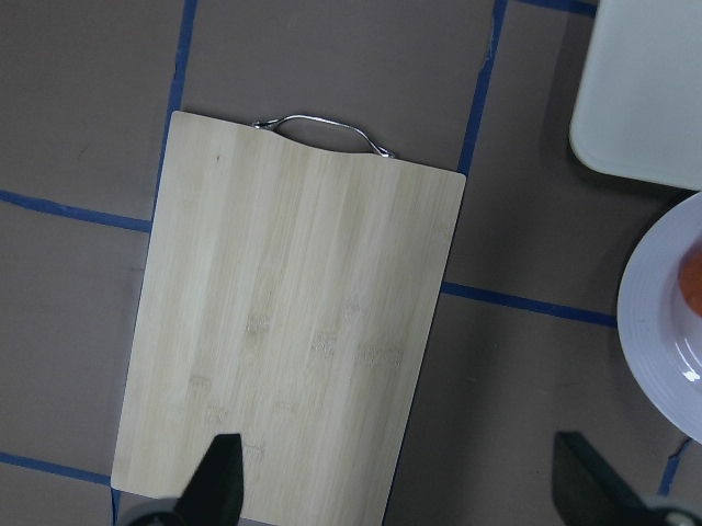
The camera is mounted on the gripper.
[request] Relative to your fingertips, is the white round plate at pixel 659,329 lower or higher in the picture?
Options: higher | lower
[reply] higher
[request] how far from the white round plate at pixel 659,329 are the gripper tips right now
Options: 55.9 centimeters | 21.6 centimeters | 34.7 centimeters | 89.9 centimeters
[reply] 34.7 centimeters
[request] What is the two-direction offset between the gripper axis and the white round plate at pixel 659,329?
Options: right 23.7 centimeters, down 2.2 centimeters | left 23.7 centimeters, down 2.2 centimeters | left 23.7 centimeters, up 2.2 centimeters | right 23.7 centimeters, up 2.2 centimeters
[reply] right 23.7 centimeters, down 2.2 centimeters
